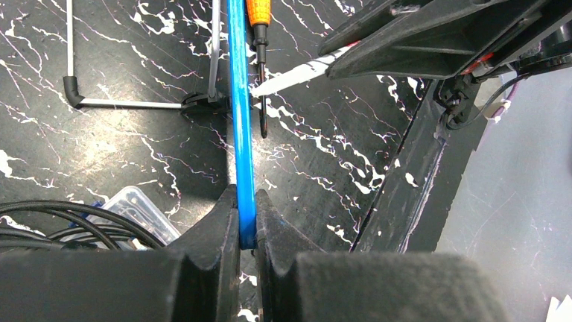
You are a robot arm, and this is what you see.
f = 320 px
The metal stand at [71, 92] lands on which side, left or right, if the image is flipped side-to-side?
Right.
Which border of the frame, right or left, lies nearest the metal stand at [71, 92]?
Left.
